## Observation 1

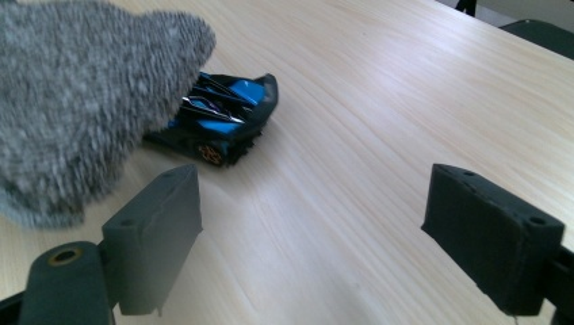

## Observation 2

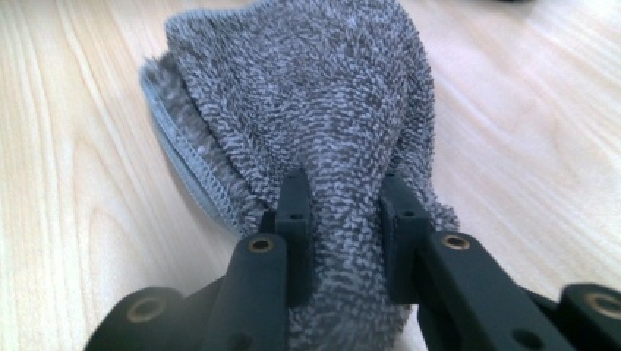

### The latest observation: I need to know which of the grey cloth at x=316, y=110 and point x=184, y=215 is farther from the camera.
Point x=184, y=215.

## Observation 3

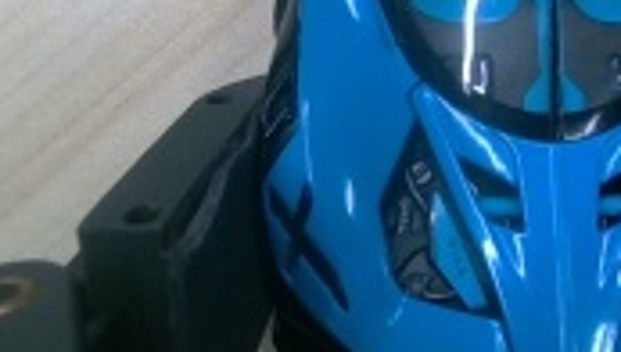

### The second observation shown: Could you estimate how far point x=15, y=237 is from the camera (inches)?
5.0 inches.

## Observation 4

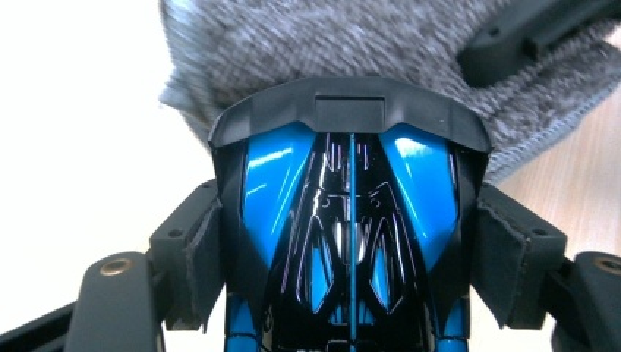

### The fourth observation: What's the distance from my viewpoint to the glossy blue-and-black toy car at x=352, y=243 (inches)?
2.9 inches.

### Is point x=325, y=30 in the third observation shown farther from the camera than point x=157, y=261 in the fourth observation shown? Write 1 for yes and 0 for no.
1

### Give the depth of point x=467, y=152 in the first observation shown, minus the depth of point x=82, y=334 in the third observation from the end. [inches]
4.1 inches.

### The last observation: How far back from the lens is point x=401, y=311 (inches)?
2.9 inches.

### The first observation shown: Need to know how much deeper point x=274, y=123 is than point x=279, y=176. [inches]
1.2 inches.

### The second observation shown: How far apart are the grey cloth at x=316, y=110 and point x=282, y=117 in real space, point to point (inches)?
0.5 inches.

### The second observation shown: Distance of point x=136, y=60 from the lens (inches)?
6.7 inches.

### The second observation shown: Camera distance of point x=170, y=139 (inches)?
4.2 inches.

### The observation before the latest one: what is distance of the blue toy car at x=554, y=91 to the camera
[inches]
3.0 inches.

